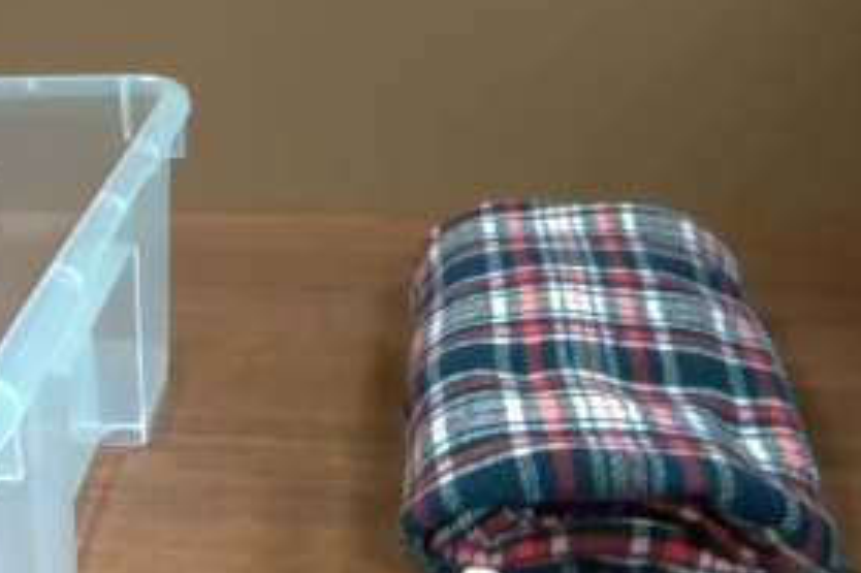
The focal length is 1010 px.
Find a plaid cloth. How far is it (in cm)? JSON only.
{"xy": [611, 463], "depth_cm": 32.3}
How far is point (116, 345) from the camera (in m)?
0.392
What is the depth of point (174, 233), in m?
0.613
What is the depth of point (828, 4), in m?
0.564
